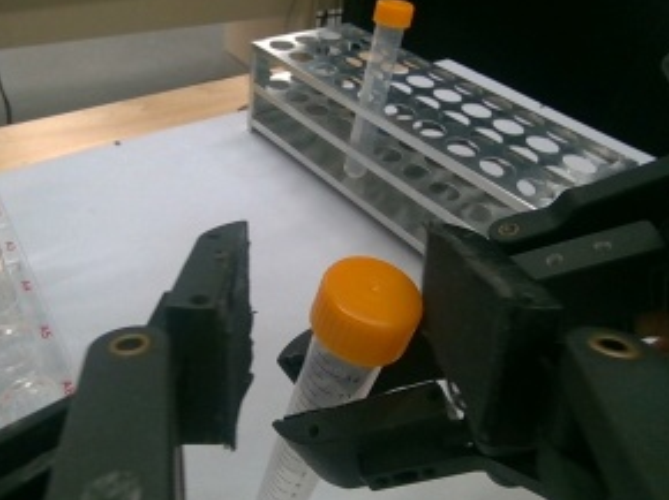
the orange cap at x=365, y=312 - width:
19 mm.
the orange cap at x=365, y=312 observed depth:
94 mm.
